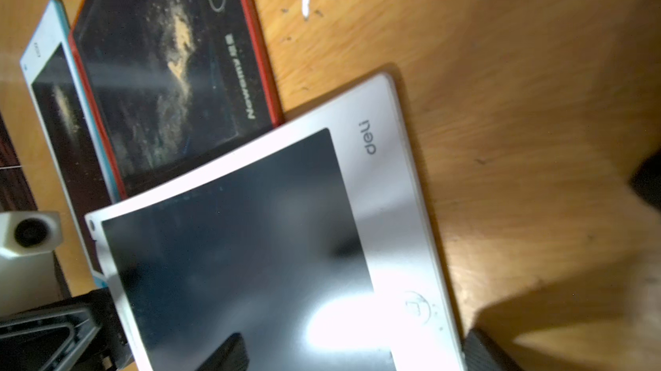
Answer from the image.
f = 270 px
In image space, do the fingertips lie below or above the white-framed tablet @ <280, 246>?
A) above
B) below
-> B) below
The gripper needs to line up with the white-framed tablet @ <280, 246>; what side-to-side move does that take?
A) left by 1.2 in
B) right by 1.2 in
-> A) left by 1.2 in
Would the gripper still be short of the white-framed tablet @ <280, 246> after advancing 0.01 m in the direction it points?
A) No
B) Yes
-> B) Yes
